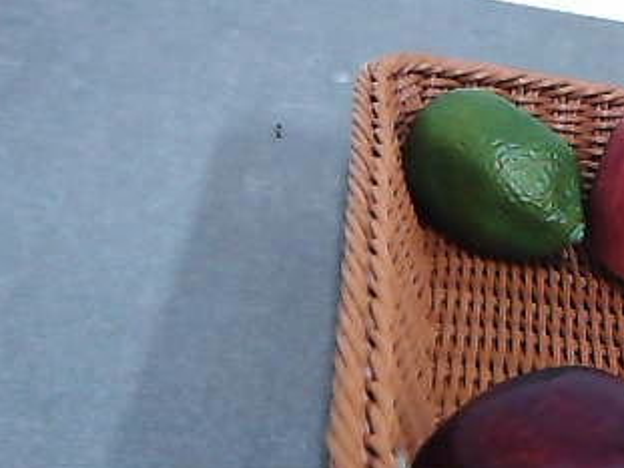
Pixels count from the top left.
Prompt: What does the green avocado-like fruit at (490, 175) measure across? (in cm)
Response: 8.1 cm

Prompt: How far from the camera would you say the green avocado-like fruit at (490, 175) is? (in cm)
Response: 34.8 cm

